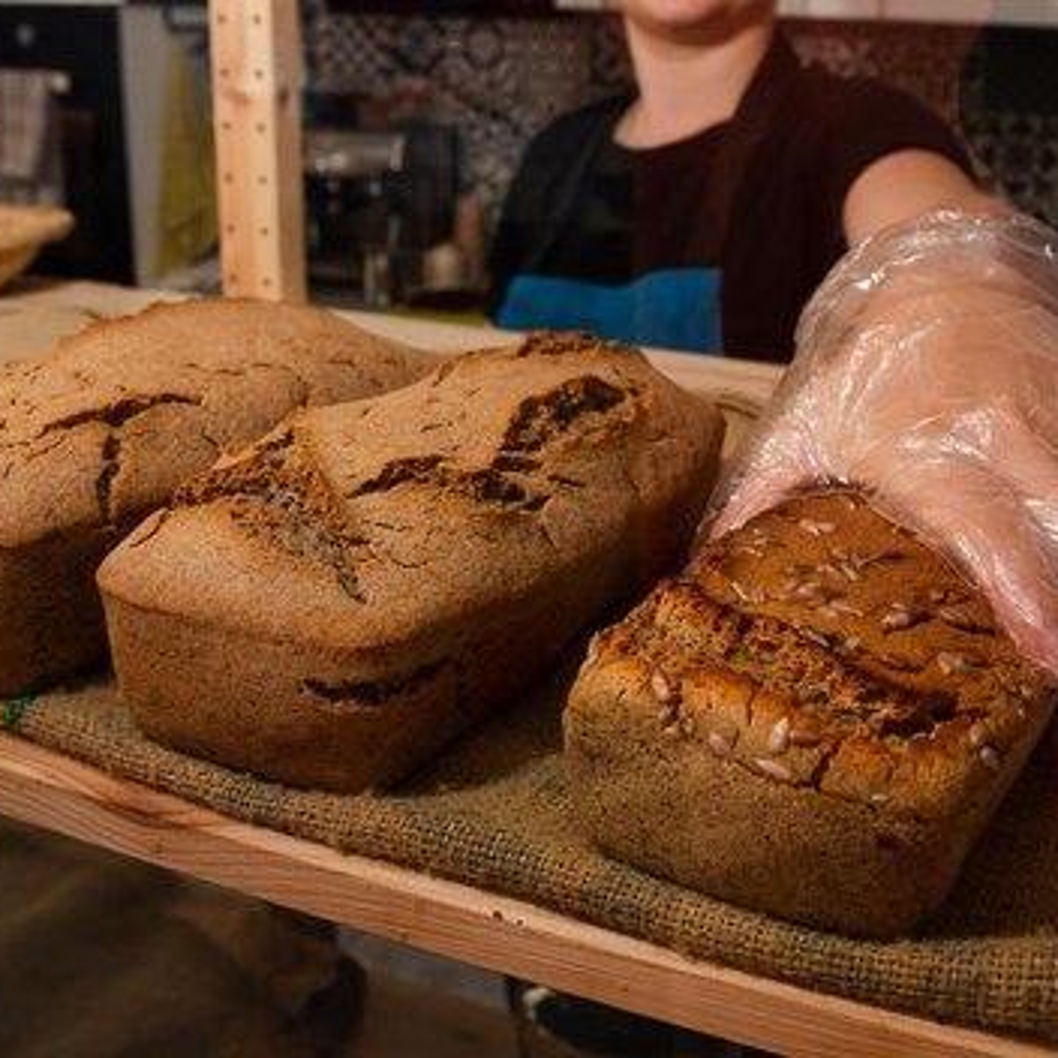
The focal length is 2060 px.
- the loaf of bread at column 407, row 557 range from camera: 681 millimeters
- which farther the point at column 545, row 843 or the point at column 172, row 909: the point at column 172, row 909
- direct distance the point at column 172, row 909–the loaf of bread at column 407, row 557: 476 millimeters
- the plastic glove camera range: 699 millimeters
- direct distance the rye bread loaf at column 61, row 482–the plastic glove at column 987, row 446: 325 millimeters
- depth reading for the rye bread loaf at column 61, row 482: 732 millimeters
